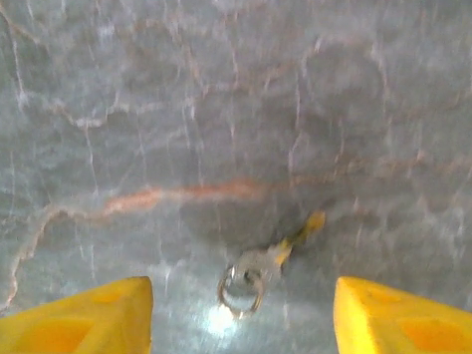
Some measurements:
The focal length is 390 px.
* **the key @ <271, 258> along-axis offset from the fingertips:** 0.03 metres.
